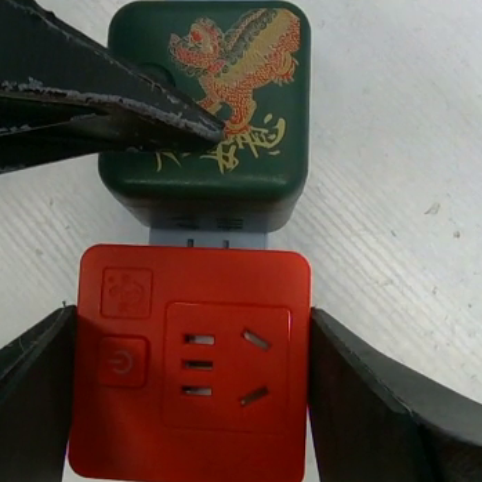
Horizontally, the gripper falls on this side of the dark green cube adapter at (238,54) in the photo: left
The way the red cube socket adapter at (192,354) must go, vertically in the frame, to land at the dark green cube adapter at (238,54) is up.
